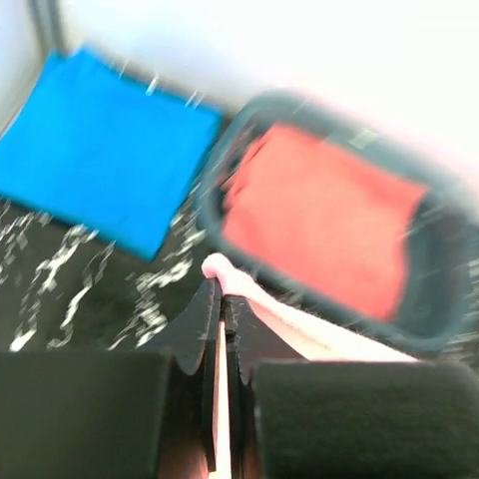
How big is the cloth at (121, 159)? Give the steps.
Physical size ≈ 23.1 cm
Edge pixels: (21, 111), (188, 191)
Size in pixels = √((188 - 21)² + (191 - 111)²) = 185 px
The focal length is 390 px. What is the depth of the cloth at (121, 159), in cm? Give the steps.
Depth = focal length × physical size / size in pixels = 390 × 23.1 / 185 = 48.7 cm
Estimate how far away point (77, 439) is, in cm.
3.1
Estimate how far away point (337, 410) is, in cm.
3.1
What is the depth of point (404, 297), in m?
0.524
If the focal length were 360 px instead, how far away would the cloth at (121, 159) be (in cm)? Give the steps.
Depth = focal length × physical size / size in pixels = 360 × 23.1 / 185 = 45.0 cm
